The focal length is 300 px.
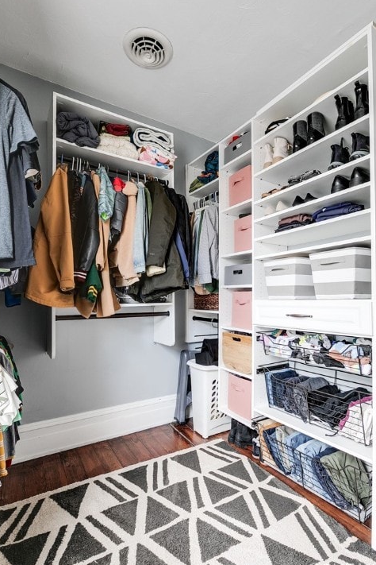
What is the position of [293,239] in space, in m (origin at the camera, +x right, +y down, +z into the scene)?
(0.66, -0.27, 1.86)

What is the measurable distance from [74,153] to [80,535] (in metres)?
2.05

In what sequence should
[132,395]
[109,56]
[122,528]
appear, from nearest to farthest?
1. [122,528]
2. [109,56]
3. [132,395]

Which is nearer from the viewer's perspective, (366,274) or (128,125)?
(366,274)

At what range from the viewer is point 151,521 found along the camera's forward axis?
134 cm

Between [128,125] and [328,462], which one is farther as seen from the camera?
[128,125]

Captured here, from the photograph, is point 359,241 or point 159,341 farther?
point 159,341

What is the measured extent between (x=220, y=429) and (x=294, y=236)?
148cm

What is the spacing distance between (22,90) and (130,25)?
877mm

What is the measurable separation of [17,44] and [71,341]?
186 centimetres

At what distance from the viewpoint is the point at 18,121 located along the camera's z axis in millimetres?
1101

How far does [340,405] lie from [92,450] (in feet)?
5.18

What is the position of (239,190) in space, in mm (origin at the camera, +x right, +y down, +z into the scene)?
(367, -647, 2104)

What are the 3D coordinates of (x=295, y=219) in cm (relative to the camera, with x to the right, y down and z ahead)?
(61, -36, 169)

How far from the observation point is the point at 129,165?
7.05ft

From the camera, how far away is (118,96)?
7.39 feet

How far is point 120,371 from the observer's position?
2.29 metres

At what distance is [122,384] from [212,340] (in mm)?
764

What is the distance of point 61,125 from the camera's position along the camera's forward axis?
1.86 metres

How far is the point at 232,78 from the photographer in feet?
6.69

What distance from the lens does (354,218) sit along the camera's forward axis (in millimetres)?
1370

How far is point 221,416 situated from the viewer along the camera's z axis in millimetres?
2219

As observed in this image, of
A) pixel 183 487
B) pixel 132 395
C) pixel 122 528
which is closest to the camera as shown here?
pixel 122 528
